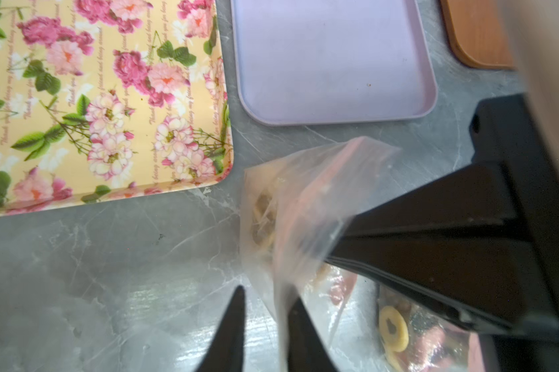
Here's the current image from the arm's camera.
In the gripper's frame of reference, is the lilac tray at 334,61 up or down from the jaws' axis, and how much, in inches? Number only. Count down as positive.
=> -3.1
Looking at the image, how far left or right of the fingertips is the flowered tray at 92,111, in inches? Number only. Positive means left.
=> 6.1
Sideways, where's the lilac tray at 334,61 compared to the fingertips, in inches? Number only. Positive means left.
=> -3.0
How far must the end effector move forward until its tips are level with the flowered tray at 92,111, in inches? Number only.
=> 5.4
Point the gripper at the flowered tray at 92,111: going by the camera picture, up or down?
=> up
